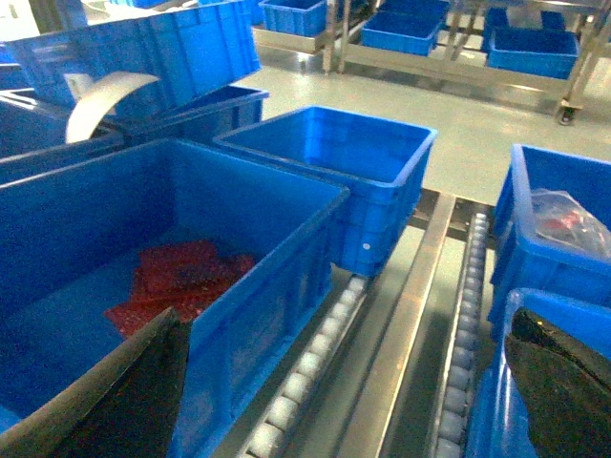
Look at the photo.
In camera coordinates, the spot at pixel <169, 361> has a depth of 9 centimetres.
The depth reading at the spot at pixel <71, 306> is 49 centimetres.
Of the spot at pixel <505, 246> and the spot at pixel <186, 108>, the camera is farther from the spot at pixel <186, 108>.
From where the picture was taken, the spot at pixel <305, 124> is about 95 centimetres away.
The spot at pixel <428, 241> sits 74 centimetres from the camera.
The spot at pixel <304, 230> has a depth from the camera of 41 centimetres.
